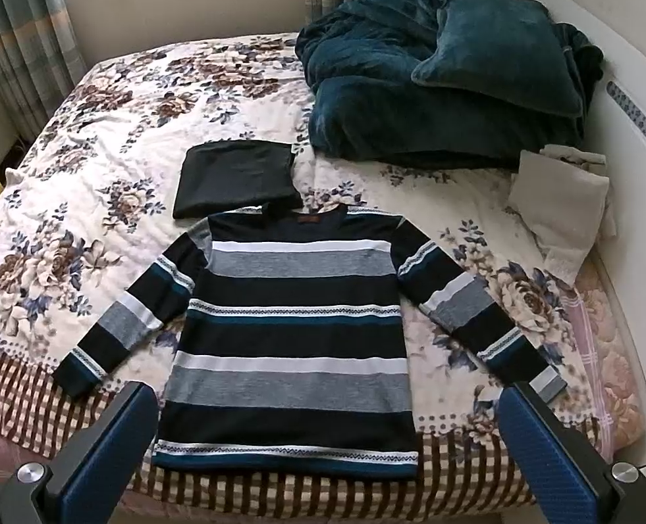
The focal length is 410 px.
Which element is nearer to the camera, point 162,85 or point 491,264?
point 491,264

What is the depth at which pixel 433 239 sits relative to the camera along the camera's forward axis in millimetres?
905

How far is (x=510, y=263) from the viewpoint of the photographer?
861mm

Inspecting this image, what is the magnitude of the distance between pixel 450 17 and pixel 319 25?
49.9cm

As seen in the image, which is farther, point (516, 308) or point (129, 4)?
point (129, 4)

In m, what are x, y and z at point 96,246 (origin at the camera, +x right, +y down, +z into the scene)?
(-0.565, -0.041, 0.900)

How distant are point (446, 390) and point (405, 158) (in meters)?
0.62

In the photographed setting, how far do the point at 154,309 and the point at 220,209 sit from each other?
0.29 m

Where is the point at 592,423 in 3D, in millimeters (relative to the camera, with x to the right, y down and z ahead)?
(525, 312, 617)

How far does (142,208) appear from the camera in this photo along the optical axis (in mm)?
977

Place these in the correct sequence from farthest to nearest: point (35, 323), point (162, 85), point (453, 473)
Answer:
point (162, 85)
point (35, 323)
point (453, 473)

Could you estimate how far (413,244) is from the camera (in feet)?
2.86

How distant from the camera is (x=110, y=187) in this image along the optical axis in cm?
102.7

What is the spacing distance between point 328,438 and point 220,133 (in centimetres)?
90.7

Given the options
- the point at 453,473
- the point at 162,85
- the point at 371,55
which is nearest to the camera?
the point at 453,473

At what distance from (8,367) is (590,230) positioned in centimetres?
140.1

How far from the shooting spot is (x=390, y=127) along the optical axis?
967 millimetres

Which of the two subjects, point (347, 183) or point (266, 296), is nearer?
point (266, 296)

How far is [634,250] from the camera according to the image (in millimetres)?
753

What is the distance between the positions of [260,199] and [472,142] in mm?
539

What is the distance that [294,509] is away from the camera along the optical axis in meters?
0.58

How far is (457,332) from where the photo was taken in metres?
0.74

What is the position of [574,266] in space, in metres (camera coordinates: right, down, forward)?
(0.598, 0.009, 0.832)
